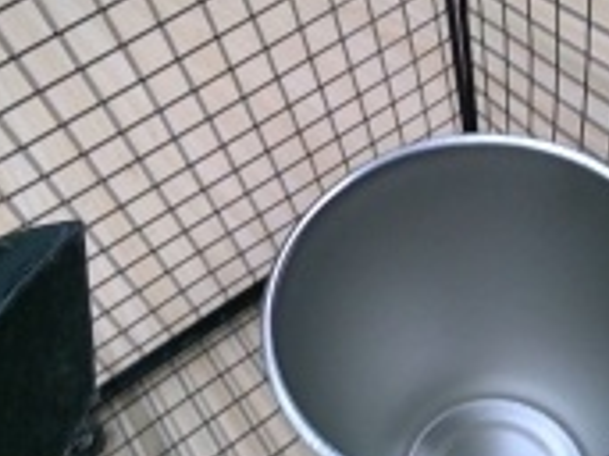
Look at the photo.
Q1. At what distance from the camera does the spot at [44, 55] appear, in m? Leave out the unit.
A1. 0.445

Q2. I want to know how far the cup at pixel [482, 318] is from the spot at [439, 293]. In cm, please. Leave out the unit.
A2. 1.9

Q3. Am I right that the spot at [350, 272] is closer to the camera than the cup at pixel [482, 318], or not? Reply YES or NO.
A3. YES.

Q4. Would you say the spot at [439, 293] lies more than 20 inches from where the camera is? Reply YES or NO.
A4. NO.

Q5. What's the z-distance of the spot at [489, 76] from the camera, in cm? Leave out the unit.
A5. 35.0

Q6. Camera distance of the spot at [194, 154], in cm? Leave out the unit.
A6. 36.6

